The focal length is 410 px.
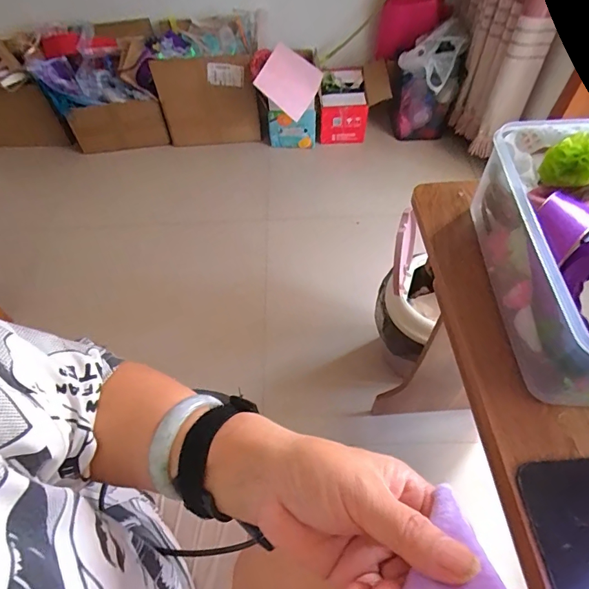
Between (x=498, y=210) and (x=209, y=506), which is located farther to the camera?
(x=498, y=210)

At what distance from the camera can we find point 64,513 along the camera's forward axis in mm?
239

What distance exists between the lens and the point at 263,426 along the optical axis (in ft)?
0.820

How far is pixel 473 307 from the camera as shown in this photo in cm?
39.8

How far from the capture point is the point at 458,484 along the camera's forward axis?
999 mm

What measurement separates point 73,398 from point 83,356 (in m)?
0.047

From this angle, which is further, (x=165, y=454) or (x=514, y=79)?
(x=514, y=79)

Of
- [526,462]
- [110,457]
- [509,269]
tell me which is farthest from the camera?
[509,269]

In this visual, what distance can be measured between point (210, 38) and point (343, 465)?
5.502ft

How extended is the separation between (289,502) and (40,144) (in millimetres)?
2136

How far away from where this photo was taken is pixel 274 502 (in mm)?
224

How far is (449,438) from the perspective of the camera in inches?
41.16

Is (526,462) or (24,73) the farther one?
(24,73)

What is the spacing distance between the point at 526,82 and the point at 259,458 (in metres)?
1.443

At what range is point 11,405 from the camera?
0.696ft

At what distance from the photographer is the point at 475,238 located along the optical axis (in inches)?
17.75

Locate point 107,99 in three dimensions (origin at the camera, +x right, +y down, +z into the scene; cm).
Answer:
(-72.9, -75.8, 161.1)

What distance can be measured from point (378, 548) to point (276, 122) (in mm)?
1529

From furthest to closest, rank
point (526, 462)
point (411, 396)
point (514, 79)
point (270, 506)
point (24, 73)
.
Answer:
point (24, 73) → point (514, 79) → point (411, 396) → point (526, 462) → point (270, 506)

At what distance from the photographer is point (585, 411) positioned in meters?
0.337

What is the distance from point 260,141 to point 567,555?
1.677 meters

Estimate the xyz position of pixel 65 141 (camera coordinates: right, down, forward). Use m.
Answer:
(-0.989, -0.661, 1.778)

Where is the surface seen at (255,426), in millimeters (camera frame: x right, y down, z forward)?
(-24, 81, 251)
